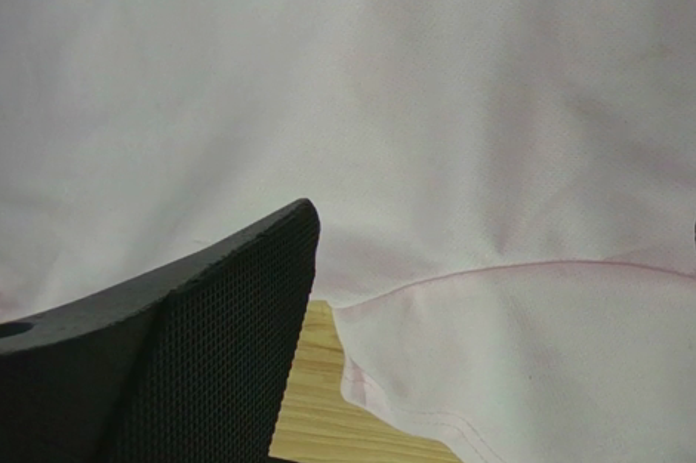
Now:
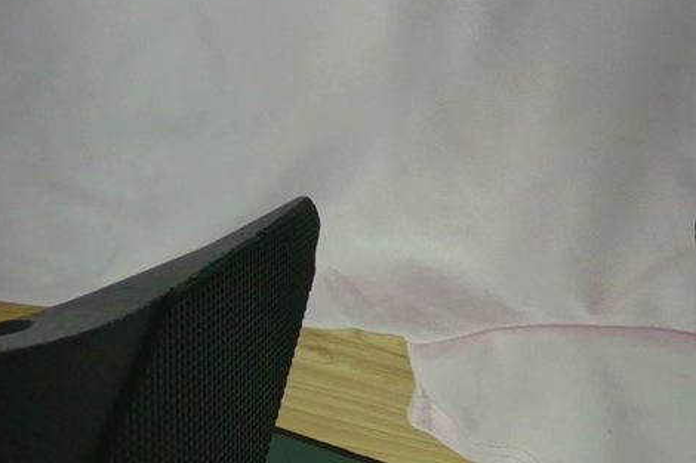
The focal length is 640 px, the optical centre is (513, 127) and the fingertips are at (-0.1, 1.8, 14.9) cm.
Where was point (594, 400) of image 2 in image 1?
[515, 346]
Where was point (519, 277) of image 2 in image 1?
[431, 227]
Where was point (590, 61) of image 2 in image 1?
out of view
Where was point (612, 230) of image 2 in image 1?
[512, 164]
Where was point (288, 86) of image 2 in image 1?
[201, 63]
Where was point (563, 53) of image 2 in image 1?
out of view
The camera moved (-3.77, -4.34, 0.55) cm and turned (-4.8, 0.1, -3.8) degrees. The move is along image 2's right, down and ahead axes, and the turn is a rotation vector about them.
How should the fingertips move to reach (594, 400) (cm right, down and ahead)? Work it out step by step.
Same point in image 1: (515, 346)
Lens distortion: small
Without the rotation = (515, 346) rotated by (4.8, -0.1, 3.8) degrees = (501, 287)
Disparity in y = 287 - 400 = -113 px
Pixels from centre = 287 - 127 = 160 px
Depth = (focal length * move down - pixels from centre * move ahead) / disparity = (640 * (-4.34) - 160 * 0.55) / (-113) = (-2777.6 - 88) / (-113) = -2865.6 / (-113) = 25.4 cm
Right of the camera = (x - centre x) * depth / focal length = (594 - 513) * 25.4 / 640 = 3.2 cm
Down from the camera = (y - centre y) * depth / focal length = (400 - 127) * 25.4 / 640 = 10.8 cm
Offset = (right, down, depth) - fingertips = (3.2, 10.8, 25.4) - (-0.1, 1.8, 14.9) = (3.3, 9.0, 10.5) cm
Between the fingers? no
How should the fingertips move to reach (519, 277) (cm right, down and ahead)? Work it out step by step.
Same point in image 1: (431, 227)
Lens distortion: small
Without the rotation = (431, 227) rotated by (4.8, -0.1, 3.8) degrees = (426, 167)
Disparity in y = 167 - 277 = -110 px
Pixels from centre = 167 - 127 = 40 px
Depth = (focal length * move down - pixels from centre * move ahead) / disparity = (640 * (-4.34) - 40 * 0.55) / (-110) = (-2777.6 - 22) / (-110) = -2799.6 / (-110) = 25.5 cm
Right of the camera = (x - centre x) * depth / focal length = (519 - 513) * 25.5 / 640 = 0.2 cm
Down from the camera = (y - centre y) * depth / focal length = (277 - 127) * 25.5 / 640 = 6.0 cm
Offset = (right, down, depth) - fingertips = (0.2, 6.0, 25.5) - (-0.1, 1.8, 14.9) = (0.3, 4.2, 10.6) cm
Between the fingers? no
